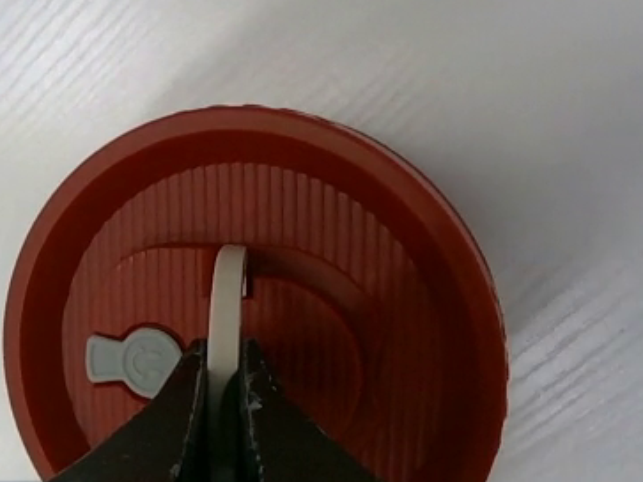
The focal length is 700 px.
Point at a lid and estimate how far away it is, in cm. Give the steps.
Pixel: (371, 307)
Edges: (12, 284), (498, 312)
Apparent size = sqrt((498 - 12)^2 + (312 - 284)^2) = 487 px
True size: about 10.8 cm
Depth = focal length * true size / apparent size = 700 * 10.8 / 487 = 15.5 cm
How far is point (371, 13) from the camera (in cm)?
19.2
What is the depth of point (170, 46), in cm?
21.0
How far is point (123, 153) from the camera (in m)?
0.15
